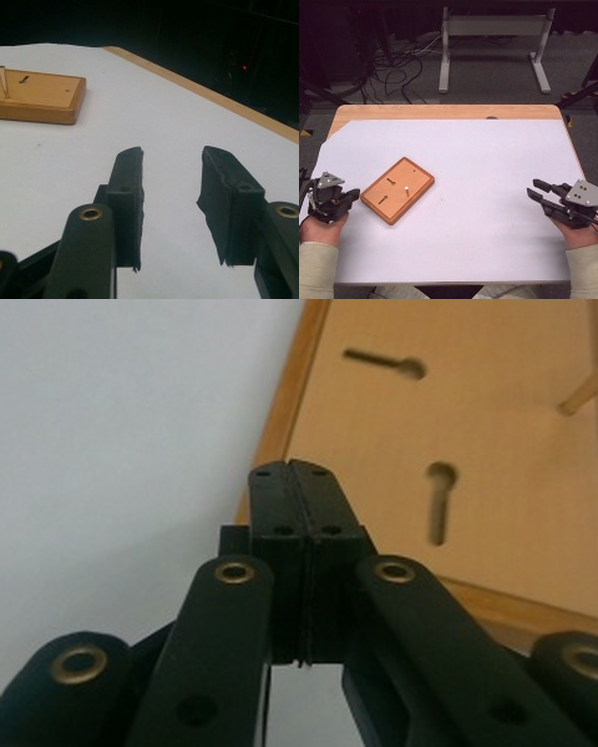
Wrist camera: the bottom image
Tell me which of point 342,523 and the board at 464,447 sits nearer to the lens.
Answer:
Point 342,523.
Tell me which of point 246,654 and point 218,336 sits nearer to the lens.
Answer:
Point 246,654.
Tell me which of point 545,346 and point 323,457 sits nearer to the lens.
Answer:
Point 323,457.
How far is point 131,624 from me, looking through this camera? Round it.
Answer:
14 cm.
